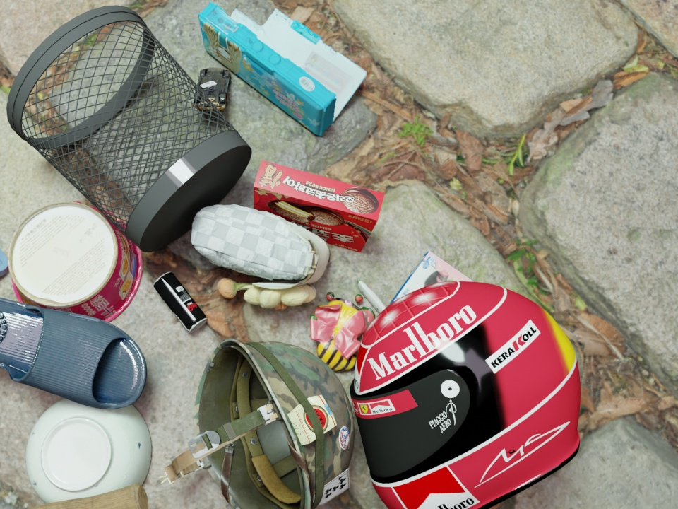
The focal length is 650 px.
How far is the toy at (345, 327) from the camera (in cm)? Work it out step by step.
Endpoints: (332, 293), (333, 370)
True size ≈ 9.9 cm
Size in pixels = sqrt((333 - 332)^2 + (370 - 293)^2) = 77 px
Depth = focal length * true size / size in pixels = 650 * 9.9 / 77 = 83.6 cm
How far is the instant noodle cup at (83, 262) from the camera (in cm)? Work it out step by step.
Endpoints: (7, 259), (142, 259)
True size ≈ 17.5 cm
Size in pixels = 142 - 7 = 135 px
Depth = focal length * true size / size in pixels = 650 * 17.5 / 135 = 84.3 cm
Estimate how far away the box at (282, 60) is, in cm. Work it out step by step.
Endpoints: (209, 3), (346, 106)
True size ≈ 24.3 cm
Size in pixels = sqrt((346 - 209)^2 + (106 - 3)^2) = 171 px
Depth = focal length * true size / size in pixels = 650 * 24.3 / 171 = 92.4 cm
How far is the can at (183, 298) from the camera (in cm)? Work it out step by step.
Endpoints: (160, 276), (199, 327)
True size ≈ 8.4 cm
Size in pixels = sqrt((199 - 160)^2 + (327 - 276)^2) = 64 px
Depth = focal length * true size / size in pixels = 650 * 8.4 / 64 = 85.3 cm
